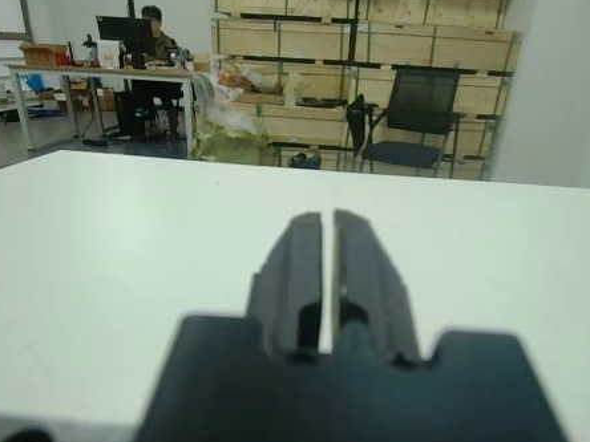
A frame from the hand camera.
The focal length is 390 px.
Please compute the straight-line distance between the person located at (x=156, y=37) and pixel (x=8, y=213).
Looks like 383.6 centimetres.
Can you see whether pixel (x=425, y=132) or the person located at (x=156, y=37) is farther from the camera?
The more distant is the person located at (x=156, y=37).
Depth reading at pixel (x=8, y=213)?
Pixel (x=8, y=213) sits about 43.1 centimetres away.
